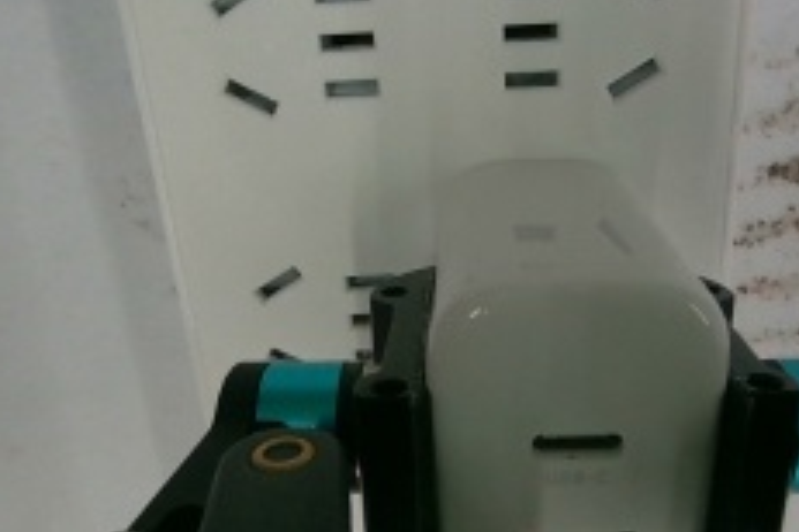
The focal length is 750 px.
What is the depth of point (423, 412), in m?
0.076
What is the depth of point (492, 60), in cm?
10.4
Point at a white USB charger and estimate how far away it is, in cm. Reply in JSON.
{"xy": [582, 426], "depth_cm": 7.4}
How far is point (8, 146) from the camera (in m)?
0.136
